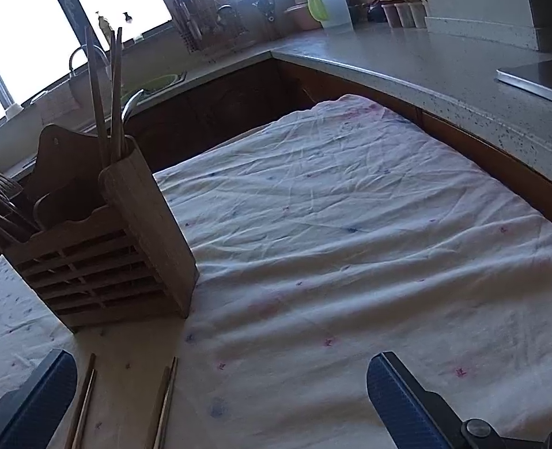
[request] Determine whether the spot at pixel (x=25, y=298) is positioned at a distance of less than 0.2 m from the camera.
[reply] No.
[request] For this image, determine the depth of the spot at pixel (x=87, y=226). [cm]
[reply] 23.4 cm.
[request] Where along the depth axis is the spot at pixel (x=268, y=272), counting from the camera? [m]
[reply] 0.299 m.
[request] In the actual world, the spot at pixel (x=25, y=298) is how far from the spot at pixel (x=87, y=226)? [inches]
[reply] 11.4 in.
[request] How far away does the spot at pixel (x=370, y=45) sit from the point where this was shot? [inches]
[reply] 29.5 in.
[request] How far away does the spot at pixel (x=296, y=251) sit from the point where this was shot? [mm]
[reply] 310 mm.
